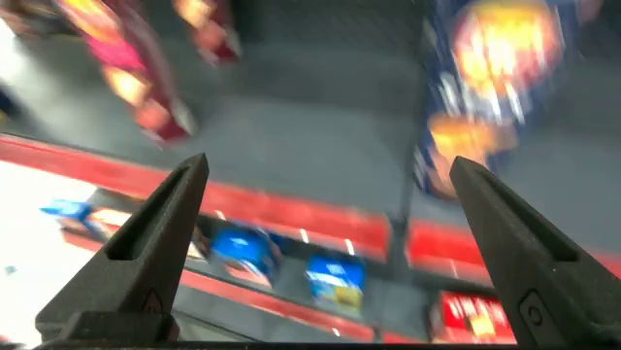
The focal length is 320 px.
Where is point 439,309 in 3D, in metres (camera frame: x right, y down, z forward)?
(0.241, 0.251, 0.578)

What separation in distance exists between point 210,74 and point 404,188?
345 millimetres

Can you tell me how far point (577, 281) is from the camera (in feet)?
0.231

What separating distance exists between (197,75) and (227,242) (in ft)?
1.038

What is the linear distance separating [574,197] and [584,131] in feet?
0.324

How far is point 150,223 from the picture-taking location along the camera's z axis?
89mm

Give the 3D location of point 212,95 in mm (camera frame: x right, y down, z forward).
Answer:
(-139, -112, 463)

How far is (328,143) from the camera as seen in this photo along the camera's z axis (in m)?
0.385

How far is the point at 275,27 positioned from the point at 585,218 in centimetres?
49.0

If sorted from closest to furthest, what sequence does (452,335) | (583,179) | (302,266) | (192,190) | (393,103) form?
(192,190) < (583,179) < (393,103) < (452,335) < (302,266)

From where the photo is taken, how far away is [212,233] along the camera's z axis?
0.760 m

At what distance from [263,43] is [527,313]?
0.542 m

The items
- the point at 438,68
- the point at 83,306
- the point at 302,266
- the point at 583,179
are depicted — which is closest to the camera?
the point at 83,306

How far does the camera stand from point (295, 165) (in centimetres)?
37.0

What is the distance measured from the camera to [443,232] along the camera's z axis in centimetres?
31.4

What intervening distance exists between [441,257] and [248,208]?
0.215m

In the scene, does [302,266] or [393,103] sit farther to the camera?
[302,266]

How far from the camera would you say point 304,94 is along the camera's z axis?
447mm

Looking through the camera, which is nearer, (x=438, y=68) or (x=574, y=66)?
(x=438, y=68)

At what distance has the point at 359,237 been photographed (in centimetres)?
34.1

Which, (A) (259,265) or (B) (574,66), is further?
(A) (259,265)

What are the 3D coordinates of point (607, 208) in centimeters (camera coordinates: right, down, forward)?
(28.5, 3.4, 29.8)

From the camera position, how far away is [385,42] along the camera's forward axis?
498mm
